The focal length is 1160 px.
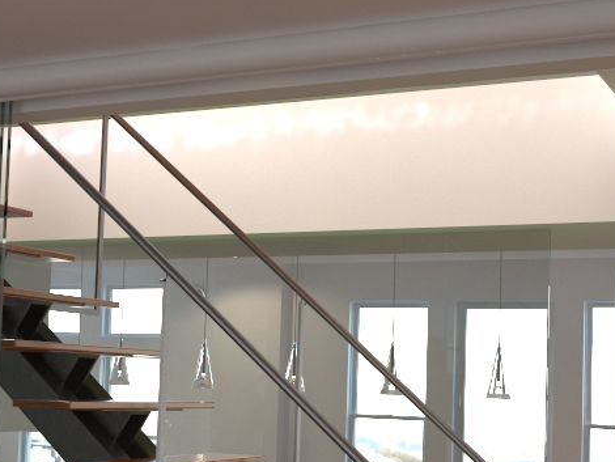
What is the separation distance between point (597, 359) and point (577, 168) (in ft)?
16.4

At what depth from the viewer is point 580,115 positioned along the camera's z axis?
186 inches

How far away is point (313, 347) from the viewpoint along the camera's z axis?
5266 mm

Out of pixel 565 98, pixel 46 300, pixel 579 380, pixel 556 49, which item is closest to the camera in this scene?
pixel 556 49

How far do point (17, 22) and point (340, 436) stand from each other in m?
1.19

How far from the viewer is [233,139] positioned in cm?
543

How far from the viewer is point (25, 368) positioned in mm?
3499

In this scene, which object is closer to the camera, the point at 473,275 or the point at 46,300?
the point at 46,300

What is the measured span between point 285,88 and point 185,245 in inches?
117

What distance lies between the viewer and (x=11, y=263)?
240 inches

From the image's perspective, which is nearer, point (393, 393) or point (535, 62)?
point (535, 62)

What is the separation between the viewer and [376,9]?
240 cm

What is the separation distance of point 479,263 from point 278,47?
8.55 feet

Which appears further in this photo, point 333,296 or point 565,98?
point 333,296

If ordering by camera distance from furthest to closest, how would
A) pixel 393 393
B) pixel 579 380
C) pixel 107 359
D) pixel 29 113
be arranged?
pixel 579 380 → pixel 107 359 → pixel 393 393 → pixel 29 113

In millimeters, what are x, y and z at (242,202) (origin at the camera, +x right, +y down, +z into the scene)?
(-298, -131, 5357)

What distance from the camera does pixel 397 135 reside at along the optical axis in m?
5.06

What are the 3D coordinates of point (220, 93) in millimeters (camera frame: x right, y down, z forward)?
(-208, -327, 2801)

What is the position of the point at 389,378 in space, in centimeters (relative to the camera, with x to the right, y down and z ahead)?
(25, 45, 353)

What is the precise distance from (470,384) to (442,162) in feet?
3.11

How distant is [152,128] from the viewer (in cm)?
563

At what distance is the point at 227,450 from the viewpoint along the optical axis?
5.39 meters

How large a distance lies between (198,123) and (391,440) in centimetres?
174
